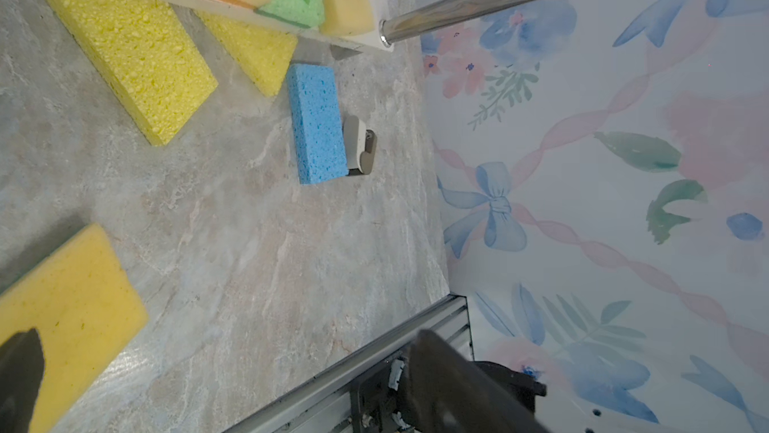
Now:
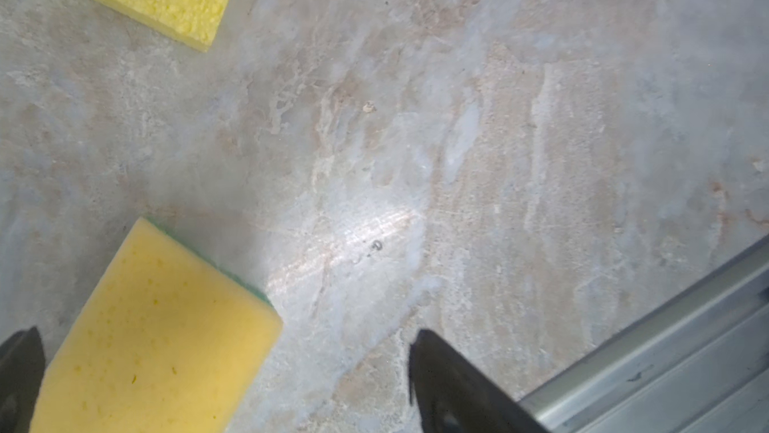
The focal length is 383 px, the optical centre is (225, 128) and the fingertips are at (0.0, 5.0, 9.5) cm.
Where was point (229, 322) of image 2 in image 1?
[123, 305]
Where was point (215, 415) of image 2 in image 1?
[94, 367]
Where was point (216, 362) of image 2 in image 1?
[107, 329]
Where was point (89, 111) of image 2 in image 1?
[80, 145]
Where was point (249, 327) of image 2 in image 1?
[132, 312]
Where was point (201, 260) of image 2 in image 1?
[120, 262]
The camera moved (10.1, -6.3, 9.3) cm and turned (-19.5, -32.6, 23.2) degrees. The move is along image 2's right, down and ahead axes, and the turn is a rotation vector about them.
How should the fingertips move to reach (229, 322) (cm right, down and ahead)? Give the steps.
Match in image 1: (123, 305)
Lens distortion: small
Without the rotation = (123, 305) rotated by (19.5, 32.6, -23.2) degrees = (393, 149)
Parallax in y = 149 - 322 = -173 px
Pixels from centre = 149 - 128 = 21 px
Depth = (focal length * move down - pixels from centre * move ahead) / parallax = (383 * (-6.3) - 21 * 9.3) / (-173) = (-2412.9 - 195.3) / (-173) = -2608.2 / (-173) = 15.1 cm
Right of the camera ~ 0.2 cm
Down from the camera ~ 7.1 cm
From the fingertips = (right, down, depth) - fingertips = (0.2, 7.1, 15.1) - (0.0, 5.0, 9.5) = (0.2, 2.1, 5.6) cm
Between the fingers? no
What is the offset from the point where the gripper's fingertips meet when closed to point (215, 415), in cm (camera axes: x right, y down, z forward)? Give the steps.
Match in image 1: (94, 367)
Lens distortion: small
Without the rotation = (94, 367) rotated by (19.5, 32.6, -23.2) degrees = (387, 203)
Parallax in y = 203 - 415 = -212 px
Pixels from centre = 203 - 128 = 75 px
Depth = (focal length * move down - pixels from centre * move ahead) / parallax = (383 * (-6.3) - 75 * 9.3) / (-212) = (-2412.9 - 697.5) / (-212) = -3110.4 / (-212) = 14.7 cm
Right of the camera ~ -0.4 cm
Down from the camera ~ 10.3 cm
From the fingertips = (right, down, depth) - fingertips = (-0.4, 10.3, 14.7) - (0.0, 5.0, 9.5) = (-0.4, 5.3, 5.2) cm
Between the fingers? no
